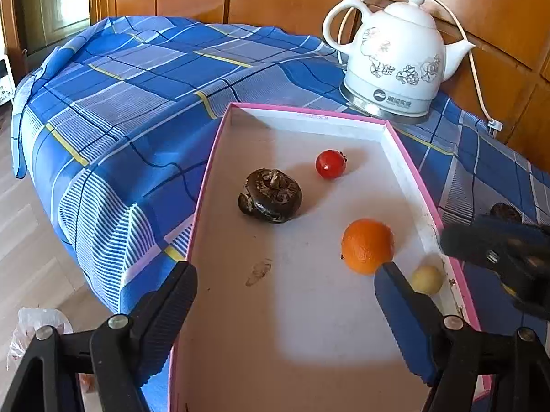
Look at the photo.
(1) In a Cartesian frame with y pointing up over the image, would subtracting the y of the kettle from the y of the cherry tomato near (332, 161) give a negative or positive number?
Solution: negative
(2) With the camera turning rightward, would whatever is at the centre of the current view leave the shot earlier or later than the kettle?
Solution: earlier
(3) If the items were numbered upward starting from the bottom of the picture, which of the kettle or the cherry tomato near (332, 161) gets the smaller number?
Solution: the cherry tomato
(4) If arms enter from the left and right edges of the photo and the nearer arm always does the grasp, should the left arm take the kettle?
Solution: no
